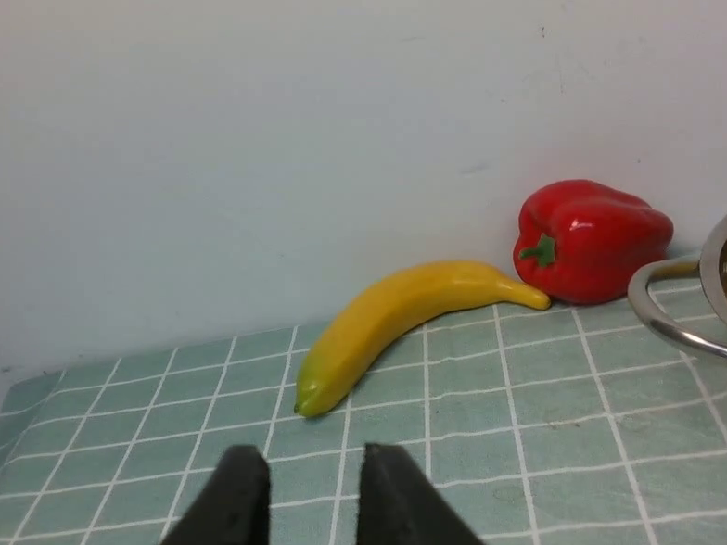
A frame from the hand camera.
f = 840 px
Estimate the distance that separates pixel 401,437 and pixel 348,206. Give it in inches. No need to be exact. 7 in
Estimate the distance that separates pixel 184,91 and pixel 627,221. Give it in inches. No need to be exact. 11 in
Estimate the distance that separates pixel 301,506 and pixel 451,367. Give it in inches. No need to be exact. 5 in
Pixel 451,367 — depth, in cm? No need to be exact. 50 cm
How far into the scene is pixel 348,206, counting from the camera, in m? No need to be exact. 0.57 m
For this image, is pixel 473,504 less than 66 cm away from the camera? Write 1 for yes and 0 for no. 1
